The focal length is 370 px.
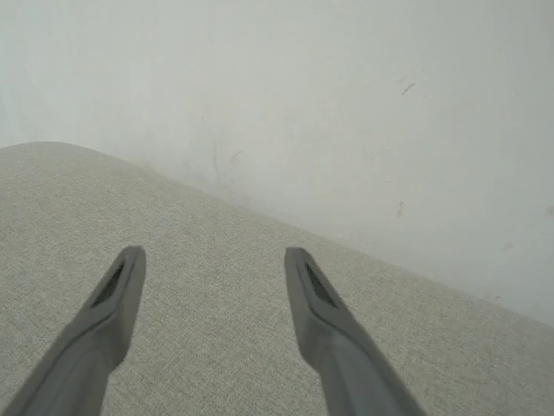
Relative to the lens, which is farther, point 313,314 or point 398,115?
point 398,115

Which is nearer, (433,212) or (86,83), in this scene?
(433,212)

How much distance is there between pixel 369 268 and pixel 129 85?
18.26 inches

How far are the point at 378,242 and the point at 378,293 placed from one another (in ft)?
0.574

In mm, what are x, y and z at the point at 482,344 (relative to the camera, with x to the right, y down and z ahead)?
(137, 92, 268)

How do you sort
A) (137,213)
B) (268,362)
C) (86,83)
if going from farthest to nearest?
(86,83) → (137,213) → (268,362)

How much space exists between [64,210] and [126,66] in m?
0.316

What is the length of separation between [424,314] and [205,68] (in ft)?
1.256

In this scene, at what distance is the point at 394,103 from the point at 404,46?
0.173ft

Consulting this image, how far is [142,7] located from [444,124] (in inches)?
16.13

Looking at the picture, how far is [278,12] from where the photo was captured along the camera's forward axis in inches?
15.85

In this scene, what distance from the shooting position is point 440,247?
43.0 cm

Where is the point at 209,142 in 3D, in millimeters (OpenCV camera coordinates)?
(-99, -96, 531)

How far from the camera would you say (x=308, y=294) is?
8.8 cm

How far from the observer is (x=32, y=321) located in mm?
209

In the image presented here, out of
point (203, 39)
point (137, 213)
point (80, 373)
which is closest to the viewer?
point (80, 373)

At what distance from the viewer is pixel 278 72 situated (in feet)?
1.420

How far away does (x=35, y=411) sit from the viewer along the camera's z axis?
56 mm

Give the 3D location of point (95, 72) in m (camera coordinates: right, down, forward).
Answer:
(-0.309, -0.232, 0.587)

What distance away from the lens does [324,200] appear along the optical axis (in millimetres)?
478

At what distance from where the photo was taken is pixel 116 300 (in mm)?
83

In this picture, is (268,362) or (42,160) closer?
(268,362)

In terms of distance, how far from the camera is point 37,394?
59 millimetres
